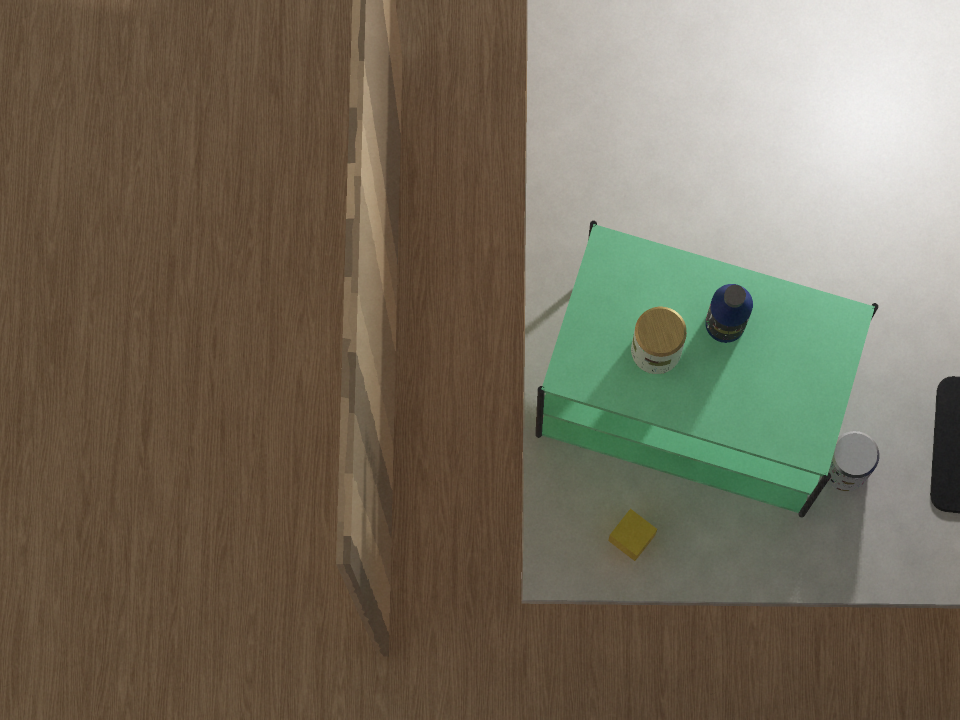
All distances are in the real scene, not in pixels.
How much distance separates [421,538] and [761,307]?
1.095 metres

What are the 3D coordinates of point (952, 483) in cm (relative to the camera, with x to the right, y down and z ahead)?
(74.4, 19.4, 358.1)

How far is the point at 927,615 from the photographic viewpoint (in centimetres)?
417.8

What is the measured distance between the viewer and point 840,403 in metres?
3.318

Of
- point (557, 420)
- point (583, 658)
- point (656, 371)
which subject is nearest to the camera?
point (656, 371)

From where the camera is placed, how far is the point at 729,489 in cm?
357.9

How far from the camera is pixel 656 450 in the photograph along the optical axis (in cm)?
359.7

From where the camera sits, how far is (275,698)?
4155 millimetres

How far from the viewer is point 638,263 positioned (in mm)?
3376

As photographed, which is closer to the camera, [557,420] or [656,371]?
[656,371]

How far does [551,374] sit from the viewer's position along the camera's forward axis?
3.335 m

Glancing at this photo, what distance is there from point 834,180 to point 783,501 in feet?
1.792

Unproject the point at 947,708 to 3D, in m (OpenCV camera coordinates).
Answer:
(0.850, 0.634, 4.135)

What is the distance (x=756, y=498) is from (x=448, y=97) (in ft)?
4.066

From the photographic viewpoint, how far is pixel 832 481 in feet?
11.693

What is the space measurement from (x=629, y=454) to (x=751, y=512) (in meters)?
0.212

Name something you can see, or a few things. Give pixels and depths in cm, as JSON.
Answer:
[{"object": "can", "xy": [853, 460], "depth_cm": 349.0}]
